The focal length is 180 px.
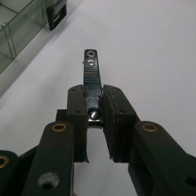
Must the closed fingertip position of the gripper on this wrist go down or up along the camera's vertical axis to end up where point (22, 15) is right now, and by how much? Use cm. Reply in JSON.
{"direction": "up", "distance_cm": 6.4}

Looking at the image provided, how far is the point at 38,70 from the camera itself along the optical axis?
0.155m

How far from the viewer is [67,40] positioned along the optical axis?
0.175 m

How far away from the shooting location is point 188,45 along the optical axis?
209 mm

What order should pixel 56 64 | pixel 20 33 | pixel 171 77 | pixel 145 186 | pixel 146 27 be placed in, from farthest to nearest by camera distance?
pixel 146 27 → pixel 171 77 → pixel 56 64 → pixel 20 33 → pixel 145 186

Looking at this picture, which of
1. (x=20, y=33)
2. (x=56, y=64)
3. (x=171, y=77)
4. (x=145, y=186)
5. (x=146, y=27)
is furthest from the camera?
(x=146, y=27)

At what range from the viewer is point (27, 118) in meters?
0.136

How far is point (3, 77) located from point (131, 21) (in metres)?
0.149

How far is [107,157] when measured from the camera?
0.140 metres

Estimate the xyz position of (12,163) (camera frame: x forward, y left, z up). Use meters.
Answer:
(0.053, 0.027, -0.021)

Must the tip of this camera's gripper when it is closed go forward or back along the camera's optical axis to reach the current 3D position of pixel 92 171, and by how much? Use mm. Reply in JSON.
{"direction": "forward", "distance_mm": 21}

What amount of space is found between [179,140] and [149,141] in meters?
0.109

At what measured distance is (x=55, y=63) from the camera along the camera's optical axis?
16.2 centimetres

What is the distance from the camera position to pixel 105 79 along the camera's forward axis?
0.549 feet

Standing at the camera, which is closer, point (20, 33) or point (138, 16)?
point (20, 33)

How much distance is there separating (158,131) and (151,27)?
0.548 feet

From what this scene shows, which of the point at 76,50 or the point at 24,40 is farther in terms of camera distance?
the point at 76,50

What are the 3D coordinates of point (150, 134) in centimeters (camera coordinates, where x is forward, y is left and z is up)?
(7.1, -2.0, -1.4)

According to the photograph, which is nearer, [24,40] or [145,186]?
[145,186]

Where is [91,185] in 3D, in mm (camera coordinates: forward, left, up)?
(129, 5, -64)

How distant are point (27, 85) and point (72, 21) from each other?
8.7 cm

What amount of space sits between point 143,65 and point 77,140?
129 mm

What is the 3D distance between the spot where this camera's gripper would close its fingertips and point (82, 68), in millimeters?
63

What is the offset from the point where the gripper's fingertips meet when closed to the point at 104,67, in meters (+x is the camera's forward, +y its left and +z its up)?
(0.061, -0.011, 0.031)

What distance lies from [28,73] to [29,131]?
0.052 meters

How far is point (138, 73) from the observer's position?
0.586 ft

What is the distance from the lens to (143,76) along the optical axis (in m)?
0.179
